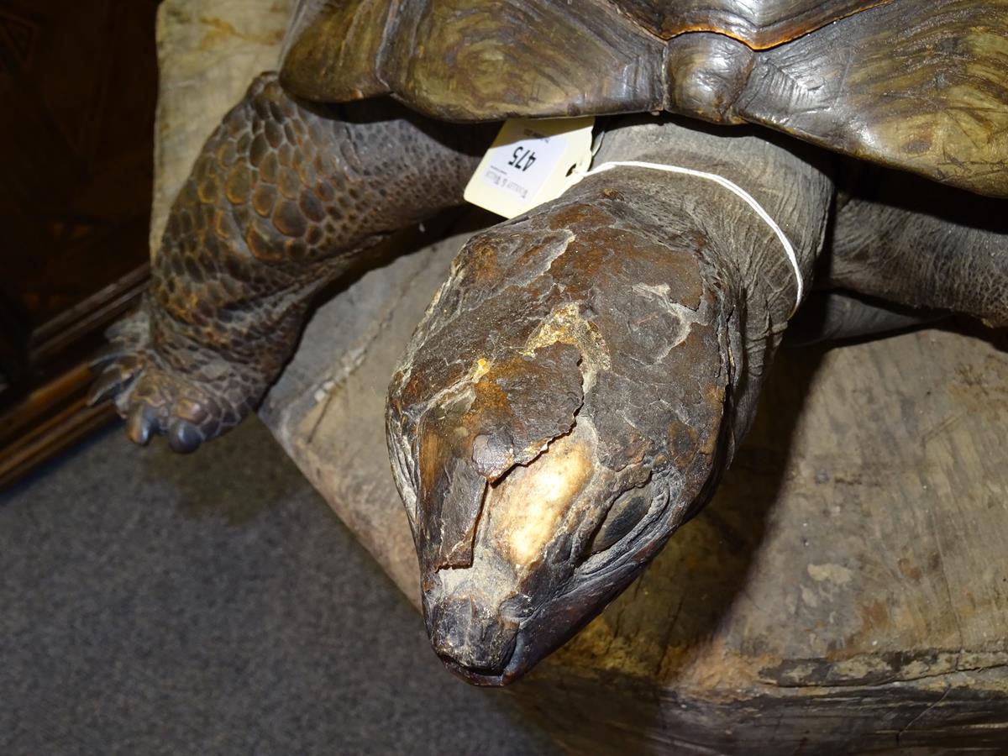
To pick up the auction lot tag, how wide is it across? 4.1 cm.
From where this photo was taken, how far away is the auction lot tag? 73.9 cm.
